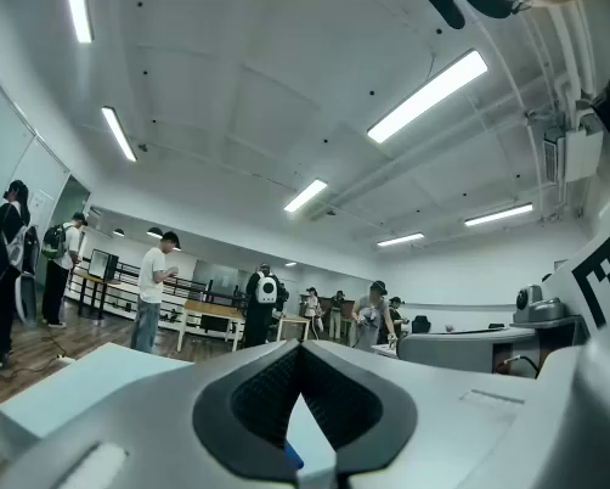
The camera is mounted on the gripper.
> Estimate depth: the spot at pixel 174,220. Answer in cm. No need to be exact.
341 cm
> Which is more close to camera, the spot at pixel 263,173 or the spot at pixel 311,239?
The spot at pixel 263,173
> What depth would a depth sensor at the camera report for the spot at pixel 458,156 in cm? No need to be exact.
219 cm
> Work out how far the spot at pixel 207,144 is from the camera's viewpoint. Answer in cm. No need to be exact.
303 cm
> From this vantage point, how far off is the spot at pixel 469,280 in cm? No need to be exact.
352 cm
